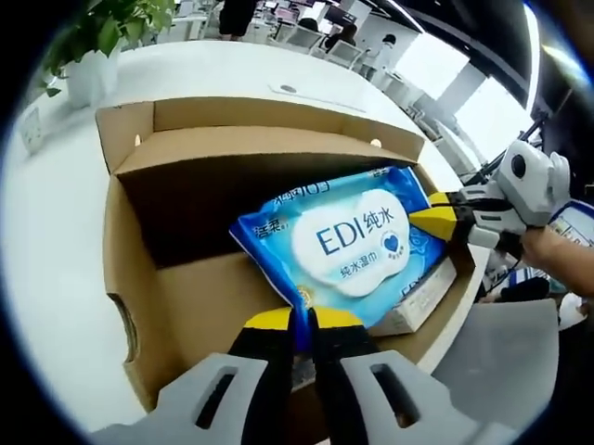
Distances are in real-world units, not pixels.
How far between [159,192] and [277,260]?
8.4 cm

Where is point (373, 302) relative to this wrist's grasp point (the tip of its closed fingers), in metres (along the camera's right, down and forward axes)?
(0.054, 0.010, 0.006)

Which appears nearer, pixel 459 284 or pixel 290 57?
pixel 459 284

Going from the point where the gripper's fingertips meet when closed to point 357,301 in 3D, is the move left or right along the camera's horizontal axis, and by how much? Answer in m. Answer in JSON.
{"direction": "right", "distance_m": 0.040}

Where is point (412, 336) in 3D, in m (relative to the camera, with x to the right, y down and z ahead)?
(0.083, 0.089, 0.114)

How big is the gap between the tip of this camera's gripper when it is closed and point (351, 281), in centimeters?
3.6

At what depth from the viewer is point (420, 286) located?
0.143m

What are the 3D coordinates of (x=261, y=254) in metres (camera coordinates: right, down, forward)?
(-0.025, 0.020, 0.114)

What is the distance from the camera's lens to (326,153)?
0.134 m

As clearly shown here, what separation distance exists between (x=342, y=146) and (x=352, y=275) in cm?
11.7

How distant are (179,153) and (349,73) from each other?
1064 millimetres

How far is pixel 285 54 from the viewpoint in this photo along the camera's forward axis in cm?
60.8

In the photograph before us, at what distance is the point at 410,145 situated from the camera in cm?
22.1

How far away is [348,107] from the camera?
45.5cm

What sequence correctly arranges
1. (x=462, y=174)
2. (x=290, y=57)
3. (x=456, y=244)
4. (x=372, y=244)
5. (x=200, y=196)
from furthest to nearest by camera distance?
(x=462, y=174), (x=290, y=57), (x=456, y=244), (x=372, y=244), (x=200, y=196)

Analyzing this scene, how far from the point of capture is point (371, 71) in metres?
2.653

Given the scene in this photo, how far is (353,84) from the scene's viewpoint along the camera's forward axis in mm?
653

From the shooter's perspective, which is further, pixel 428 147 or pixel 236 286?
pixel 428 147

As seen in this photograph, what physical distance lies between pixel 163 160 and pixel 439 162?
2.567 feet

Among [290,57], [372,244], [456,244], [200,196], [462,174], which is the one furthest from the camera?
[462,174]

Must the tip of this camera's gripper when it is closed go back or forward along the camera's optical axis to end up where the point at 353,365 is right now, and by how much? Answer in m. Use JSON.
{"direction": "back", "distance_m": 0.073}

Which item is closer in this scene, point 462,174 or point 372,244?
point 372,244

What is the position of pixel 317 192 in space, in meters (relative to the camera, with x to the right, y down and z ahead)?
(0.010, -0.020, 0.139)

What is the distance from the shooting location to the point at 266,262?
113 millimetres

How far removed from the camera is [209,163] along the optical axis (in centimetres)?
9.7

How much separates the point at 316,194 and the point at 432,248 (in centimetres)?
12.5

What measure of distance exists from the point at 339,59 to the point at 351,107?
276.4 cm
